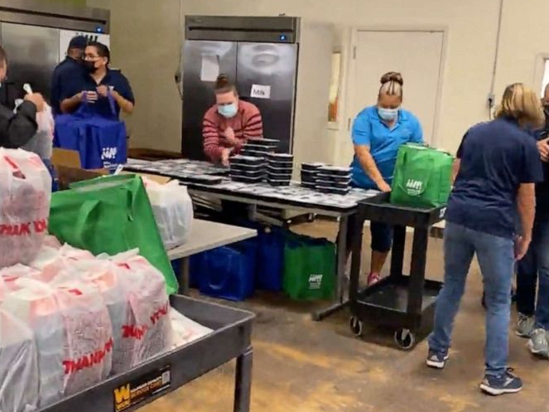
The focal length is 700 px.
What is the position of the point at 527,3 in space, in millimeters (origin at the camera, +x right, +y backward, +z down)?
(1645, -4555, -1312)

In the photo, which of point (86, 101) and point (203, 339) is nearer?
point (203, 339)

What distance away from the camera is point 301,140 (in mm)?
5679

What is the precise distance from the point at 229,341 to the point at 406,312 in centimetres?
172

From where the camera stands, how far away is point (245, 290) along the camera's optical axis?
393 cm

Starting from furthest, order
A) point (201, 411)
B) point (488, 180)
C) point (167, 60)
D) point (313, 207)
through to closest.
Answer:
point (167, 60) > point (313, 207) > point (488, 180) > point (201, 411)

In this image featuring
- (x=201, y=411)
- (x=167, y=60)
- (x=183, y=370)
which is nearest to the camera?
(x=201, y=411)

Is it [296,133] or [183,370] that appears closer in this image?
[183,370]

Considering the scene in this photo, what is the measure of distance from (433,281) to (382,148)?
2.61 ft

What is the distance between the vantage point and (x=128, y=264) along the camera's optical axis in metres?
1.56

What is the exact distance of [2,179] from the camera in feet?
4.81

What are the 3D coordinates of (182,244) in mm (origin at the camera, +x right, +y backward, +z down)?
(-333, -2533, 141)

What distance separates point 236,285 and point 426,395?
282 cm

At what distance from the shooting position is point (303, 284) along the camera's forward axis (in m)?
3.89

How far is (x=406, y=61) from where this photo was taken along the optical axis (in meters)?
5.66

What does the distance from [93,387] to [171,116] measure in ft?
18.1

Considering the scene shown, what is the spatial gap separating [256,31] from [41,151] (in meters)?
2.94

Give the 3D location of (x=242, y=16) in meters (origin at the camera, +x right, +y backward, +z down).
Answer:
(-0.25, -5.36, -1.45)

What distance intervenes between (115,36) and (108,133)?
3096 mm

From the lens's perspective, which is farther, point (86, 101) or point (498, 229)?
point (86, 101)

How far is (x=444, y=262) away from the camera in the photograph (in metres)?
2.79

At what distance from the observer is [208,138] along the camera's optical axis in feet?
14.1

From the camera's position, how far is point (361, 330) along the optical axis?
11.3 ft
